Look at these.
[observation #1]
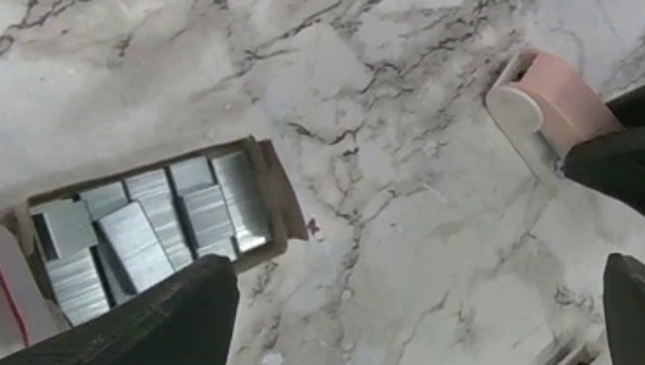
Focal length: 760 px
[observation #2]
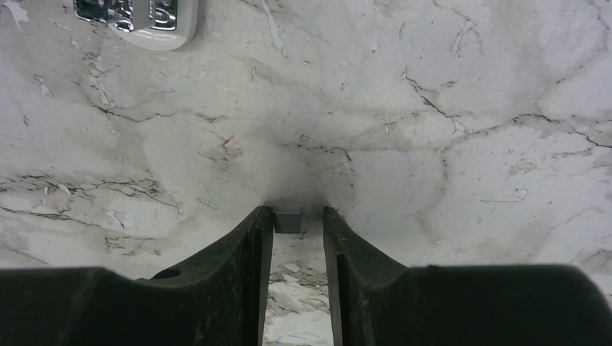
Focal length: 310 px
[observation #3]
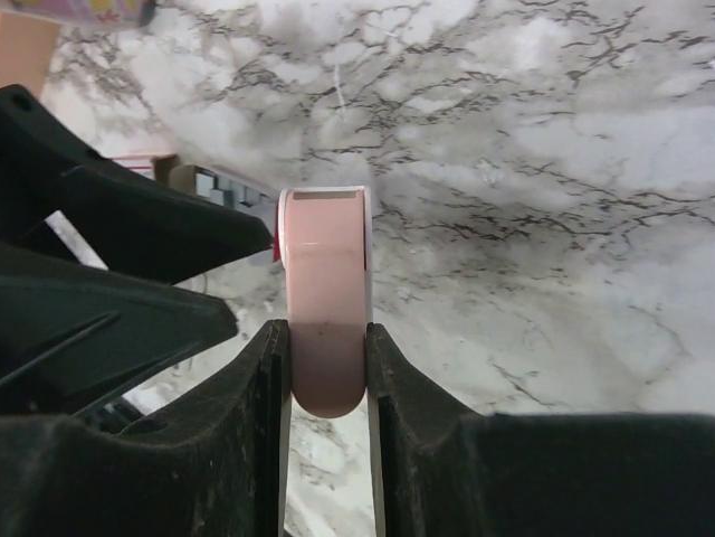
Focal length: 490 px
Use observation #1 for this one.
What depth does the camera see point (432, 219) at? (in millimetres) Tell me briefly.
296 millimetres from the camera.
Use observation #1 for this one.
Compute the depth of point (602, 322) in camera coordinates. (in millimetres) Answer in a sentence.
The camera is 352 millimetres from point (602, 322).
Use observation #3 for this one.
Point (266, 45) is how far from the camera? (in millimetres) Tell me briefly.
240 millimetres, roughly.
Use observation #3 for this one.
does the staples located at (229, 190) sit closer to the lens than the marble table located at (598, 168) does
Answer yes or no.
no
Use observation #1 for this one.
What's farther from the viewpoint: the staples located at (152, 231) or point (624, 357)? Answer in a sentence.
I'd go with the staples located at (152, 231).
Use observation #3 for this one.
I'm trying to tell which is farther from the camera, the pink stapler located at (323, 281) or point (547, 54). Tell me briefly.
Point (547, 54).
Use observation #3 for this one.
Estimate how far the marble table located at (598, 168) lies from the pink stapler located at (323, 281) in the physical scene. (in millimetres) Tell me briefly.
~100 millimetres
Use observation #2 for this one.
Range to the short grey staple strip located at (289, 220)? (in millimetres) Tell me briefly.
Somewhere near 153 millimetres.
